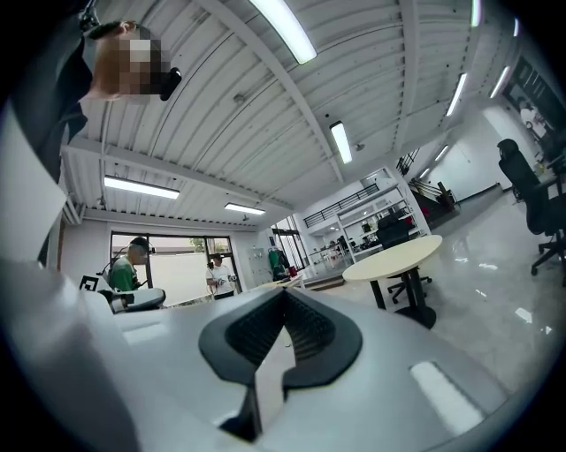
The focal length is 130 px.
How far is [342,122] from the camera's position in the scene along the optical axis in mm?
1954

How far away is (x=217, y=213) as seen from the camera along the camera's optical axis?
3.55 m

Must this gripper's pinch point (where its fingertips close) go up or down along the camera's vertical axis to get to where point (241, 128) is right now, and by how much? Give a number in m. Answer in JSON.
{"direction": "up", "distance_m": 1.386}

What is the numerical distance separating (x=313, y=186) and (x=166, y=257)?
4683mm

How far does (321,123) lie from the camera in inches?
74.64

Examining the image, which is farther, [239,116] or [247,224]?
[247,224]

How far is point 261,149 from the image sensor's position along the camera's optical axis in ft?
6.84

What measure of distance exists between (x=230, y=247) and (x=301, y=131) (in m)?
4.28

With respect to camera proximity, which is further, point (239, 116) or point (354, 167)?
point (354, 167)

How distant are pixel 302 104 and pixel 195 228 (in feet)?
12.87

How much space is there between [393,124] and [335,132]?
200.7 cm

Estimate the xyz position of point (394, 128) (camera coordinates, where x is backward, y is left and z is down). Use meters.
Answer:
(-2.268, -2.590, -2.275)

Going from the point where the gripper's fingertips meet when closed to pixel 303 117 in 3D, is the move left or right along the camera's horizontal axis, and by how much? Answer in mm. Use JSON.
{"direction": "right", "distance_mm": 265}

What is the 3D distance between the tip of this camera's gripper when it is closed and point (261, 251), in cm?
485.1

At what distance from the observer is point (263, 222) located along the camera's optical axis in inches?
211.18

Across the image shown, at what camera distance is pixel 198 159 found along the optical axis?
1770 millimetres

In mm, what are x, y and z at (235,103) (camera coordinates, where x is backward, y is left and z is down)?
(-1242, 622, -1454)

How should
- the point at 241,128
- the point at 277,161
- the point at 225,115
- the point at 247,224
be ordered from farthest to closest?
1. the point at 247,224
2. the point at 277,161
3. the point at 241,128
4. the point at 225,115

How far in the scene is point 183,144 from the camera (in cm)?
142.8

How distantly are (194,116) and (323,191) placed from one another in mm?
3879

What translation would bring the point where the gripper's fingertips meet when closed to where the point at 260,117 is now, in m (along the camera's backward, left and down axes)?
(-1.432, 0.355, -1.500)

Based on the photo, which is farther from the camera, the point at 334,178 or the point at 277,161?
the point at 334,178

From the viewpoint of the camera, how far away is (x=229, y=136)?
64.61 inches

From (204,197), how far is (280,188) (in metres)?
1.86

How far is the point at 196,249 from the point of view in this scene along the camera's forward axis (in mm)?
3653

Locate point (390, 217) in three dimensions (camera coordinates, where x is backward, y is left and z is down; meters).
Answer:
(-1.782, -1.618, -0.084)

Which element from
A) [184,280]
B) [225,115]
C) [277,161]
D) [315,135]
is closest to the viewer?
[225,115]
